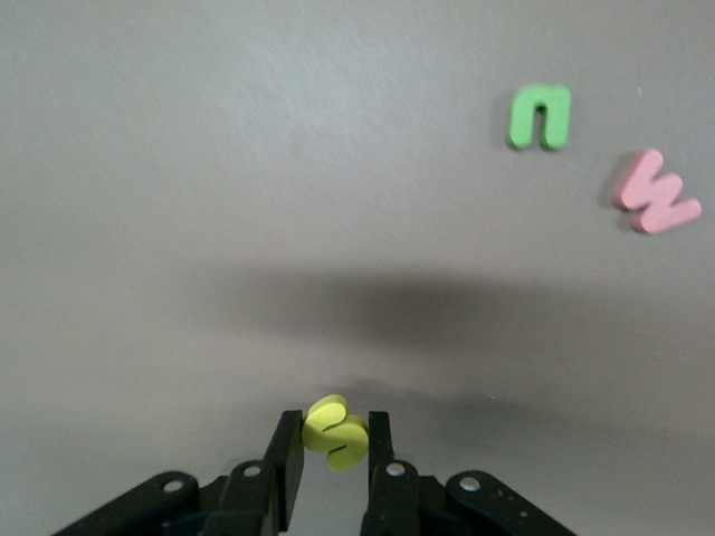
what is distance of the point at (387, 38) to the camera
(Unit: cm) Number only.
18.0
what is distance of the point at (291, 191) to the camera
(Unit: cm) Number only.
19.2
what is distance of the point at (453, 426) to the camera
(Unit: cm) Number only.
21.1
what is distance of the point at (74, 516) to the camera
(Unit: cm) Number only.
22.5
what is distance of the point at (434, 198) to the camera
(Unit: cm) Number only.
19.1
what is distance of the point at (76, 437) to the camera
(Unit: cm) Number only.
21.7
